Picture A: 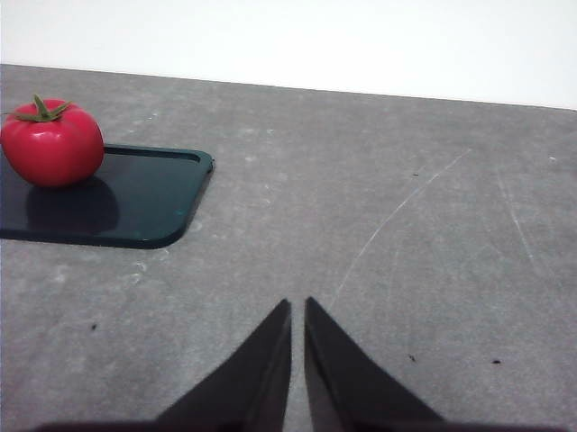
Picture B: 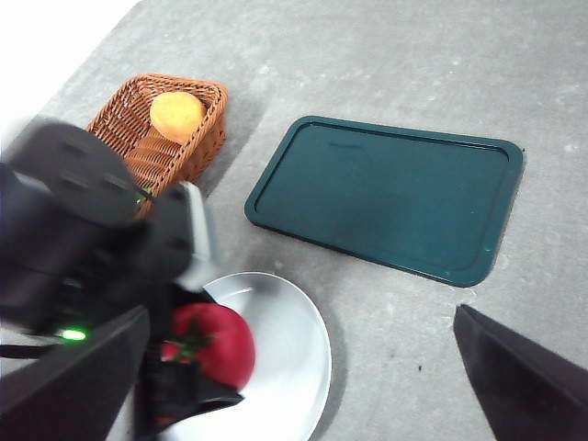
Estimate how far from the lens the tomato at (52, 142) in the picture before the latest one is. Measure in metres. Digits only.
0.331
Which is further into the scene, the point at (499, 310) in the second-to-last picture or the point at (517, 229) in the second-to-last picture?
point at (517, 229) in the second-to-last picture
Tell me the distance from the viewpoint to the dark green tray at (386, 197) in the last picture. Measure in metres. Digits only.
0.430
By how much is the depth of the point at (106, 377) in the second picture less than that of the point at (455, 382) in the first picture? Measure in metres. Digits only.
0.136
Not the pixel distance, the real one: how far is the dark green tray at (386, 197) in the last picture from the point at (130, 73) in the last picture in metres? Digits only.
0.546
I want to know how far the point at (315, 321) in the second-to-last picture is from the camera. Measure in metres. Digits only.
0.103
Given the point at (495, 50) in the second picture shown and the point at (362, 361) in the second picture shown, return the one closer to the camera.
point at (362, 361) in the second picture shown
